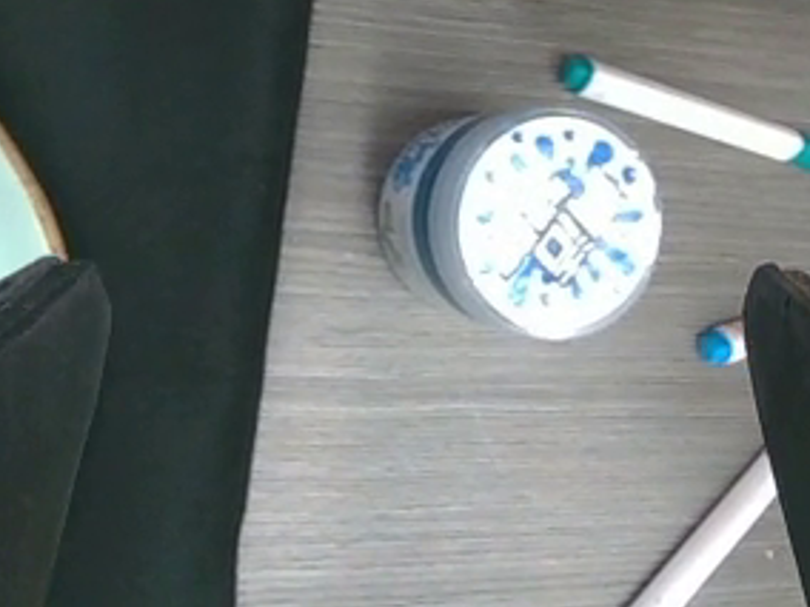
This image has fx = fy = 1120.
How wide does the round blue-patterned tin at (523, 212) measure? Best guess: 5.9 cm.
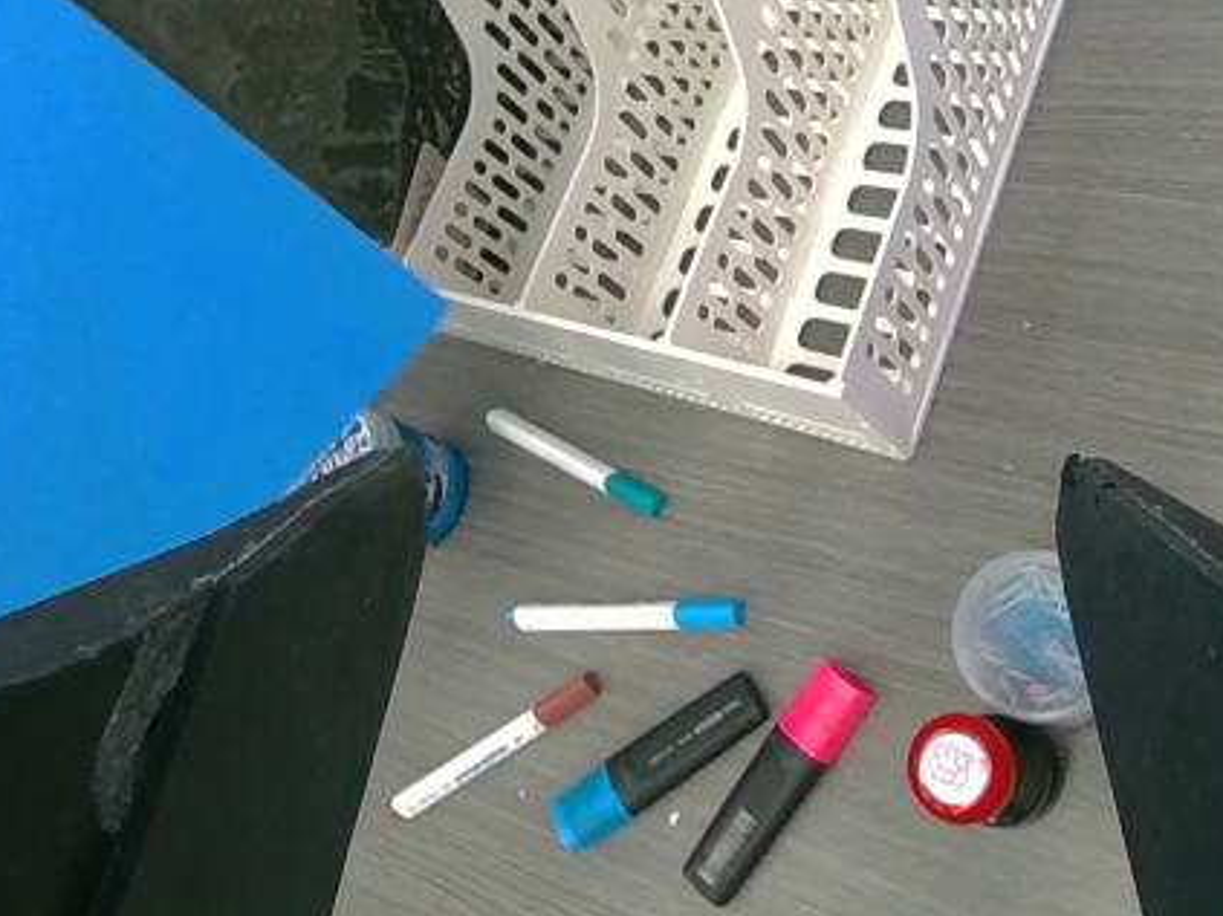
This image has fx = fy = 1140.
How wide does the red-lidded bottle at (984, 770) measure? Best guess: 3.4 cm.
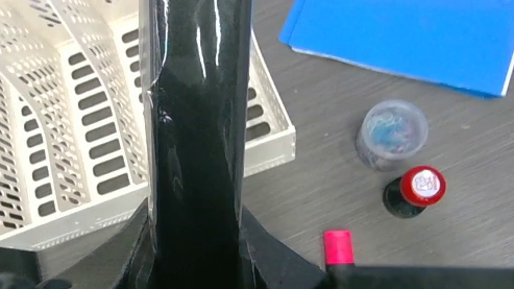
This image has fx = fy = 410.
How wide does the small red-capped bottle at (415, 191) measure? Best guess: 3.3 cm.
